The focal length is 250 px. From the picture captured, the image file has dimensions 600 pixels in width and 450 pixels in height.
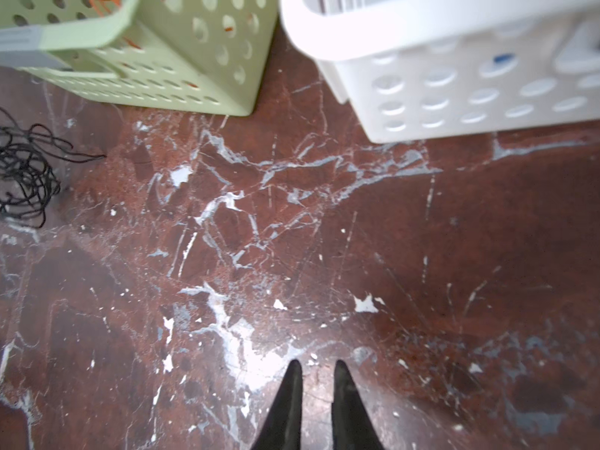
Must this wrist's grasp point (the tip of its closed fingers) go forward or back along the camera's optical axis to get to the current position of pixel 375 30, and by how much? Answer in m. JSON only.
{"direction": "back", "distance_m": 0.040}

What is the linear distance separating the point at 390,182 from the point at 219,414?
0.162m

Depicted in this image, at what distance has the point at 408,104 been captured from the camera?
90 mm

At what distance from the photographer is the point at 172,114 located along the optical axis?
0.207 m

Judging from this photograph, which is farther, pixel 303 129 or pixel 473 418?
pixel 303 129

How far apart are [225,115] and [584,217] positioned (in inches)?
7.88

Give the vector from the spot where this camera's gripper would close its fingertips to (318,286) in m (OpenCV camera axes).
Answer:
(0.006, -0.019, 0.046)

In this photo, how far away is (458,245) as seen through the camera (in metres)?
0.113

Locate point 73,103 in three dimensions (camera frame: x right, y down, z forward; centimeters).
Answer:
(-23.0, -11.6, 27.2)

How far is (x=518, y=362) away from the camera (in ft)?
0.326

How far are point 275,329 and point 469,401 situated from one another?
0.098 metres

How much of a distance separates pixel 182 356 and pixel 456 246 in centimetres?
17.8

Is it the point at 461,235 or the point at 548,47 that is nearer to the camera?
the point at 548,47

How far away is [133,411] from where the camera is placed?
18.7cm

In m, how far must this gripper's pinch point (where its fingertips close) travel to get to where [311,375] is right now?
0.048

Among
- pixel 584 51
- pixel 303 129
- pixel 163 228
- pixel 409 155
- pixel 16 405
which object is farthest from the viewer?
pixel 16 405

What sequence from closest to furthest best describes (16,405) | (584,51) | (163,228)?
1. (584,51)
2. (163,228)
3. (16,405)

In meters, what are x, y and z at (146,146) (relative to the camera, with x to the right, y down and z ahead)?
(-0.125, -0.060, 0.216)

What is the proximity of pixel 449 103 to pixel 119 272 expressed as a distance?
244 millimetres

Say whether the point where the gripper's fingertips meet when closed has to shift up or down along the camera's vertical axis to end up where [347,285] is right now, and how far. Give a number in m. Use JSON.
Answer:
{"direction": "up", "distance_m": 0.021}

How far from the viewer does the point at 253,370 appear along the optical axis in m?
0.150

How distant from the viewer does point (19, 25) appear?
0.687ft

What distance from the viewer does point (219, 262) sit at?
17.0cm

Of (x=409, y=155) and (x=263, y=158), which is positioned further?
(x=263, y=158)

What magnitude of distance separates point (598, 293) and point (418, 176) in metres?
0.080

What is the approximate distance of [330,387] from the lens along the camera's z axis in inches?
5.12

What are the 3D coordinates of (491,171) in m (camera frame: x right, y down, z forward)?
(0.087, -0.023, 0.111)
